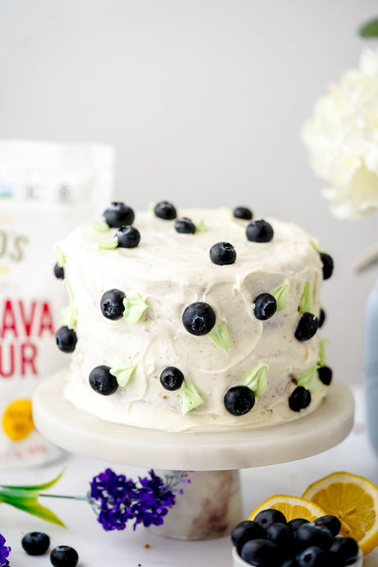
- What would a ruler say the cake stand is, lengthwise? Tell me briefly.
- I'd say 194mm.
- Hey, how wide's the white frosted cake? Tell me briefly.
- That'd be about 159mm.
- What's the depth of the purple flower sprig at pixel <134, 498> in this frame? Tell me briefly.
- Estimated at 764mm.
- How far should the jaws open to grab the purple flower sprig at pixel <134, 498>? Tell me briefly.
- I'd put it at 33mm.
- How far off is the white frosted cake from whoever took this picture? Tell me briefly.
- Depth: 709mm.
